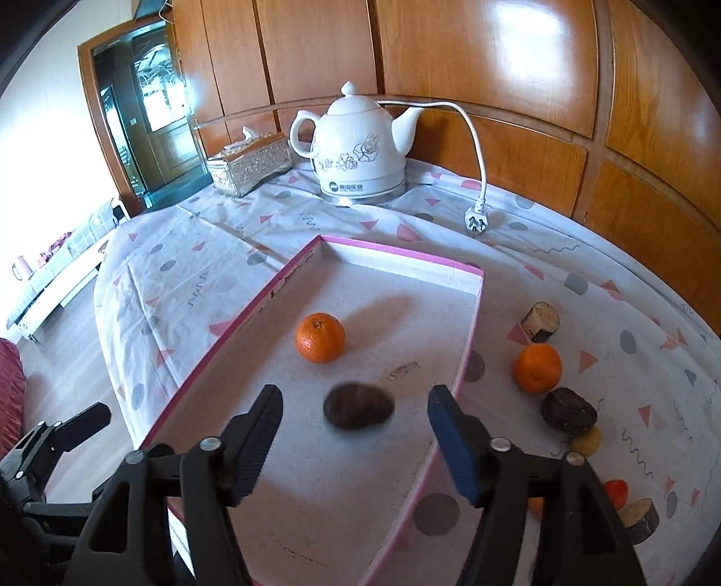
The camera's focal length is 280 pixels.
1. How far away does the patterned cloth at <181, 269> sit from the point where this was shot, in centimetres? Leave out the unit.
36.5
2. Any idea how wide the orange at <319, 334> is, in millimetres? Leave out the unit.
38
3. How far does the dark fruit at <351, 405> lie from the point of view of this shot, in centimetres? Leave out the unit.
17.9
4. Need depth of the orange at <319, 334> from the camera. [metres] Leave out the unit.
0.205
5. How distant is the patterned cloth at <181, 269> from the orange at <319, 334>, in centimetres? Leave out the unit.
30.1
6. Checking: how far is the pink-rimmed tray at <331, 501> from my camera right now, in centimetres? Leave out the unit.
15.2
